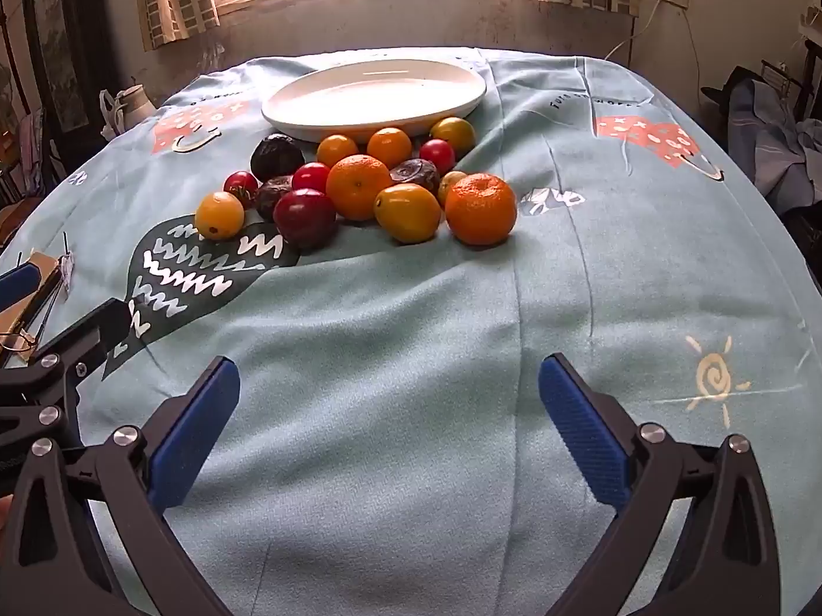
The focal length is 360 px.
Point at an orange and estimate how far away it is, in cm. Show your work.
Position in the image: (481, 202)
Opposite edges: (444, 209), (516, 209)
Apparent size = 516 - 444 = 72 px
Physical size ≈ 4.5 cm
Distance from the camera = focal length × physical size / apparent size = 360 × 4.5 / 72 = 22.5 cm
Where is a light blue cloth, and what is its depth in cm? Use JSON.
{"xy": [390, 477], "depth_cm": 12.5}
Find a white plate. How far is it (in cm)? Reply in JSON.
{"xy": [358, 99], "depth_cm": 42.5}
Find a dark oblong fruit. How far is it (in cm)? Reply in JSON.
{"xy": [413, 170], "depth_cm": 26.1}
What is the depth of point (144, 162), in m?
0.369
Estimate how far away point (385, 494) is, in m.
0.119
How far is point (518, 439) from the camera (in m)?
0.130
